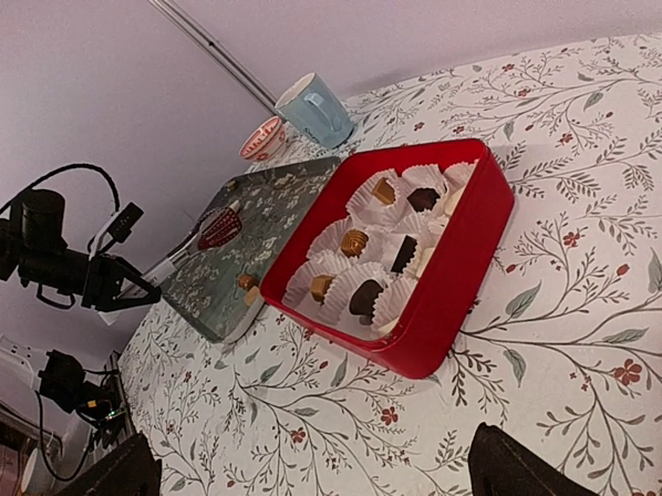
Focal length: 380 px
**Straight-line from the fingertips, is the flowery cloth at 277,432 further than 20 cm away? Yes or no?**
yes

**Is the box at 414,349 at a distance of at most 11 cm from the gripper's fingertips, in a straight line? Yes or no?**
no

